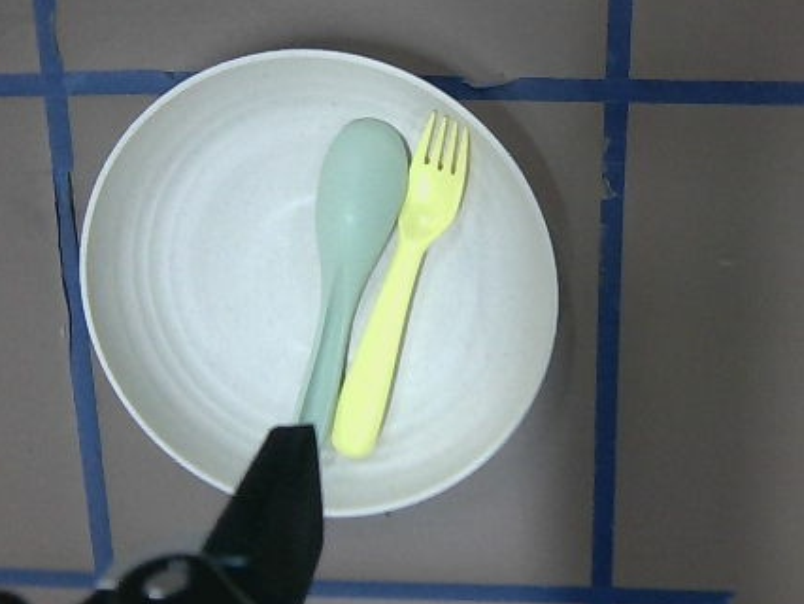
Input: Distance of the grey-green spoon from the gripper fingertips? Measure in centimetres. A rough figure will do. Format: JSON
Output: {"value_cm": 23}
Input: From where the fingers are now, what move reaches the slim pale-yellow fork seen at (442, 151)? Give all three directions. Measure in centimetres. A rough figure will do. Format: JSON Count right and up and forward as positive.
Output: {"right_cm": -5, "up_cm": 3, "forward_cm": 22}
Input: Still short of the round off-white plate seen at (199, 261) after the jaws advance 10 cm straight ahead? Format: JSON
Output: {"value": true}
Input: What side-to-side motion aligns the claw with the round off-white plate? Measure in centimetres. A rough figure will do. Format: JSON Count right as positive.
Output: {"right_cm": -16}
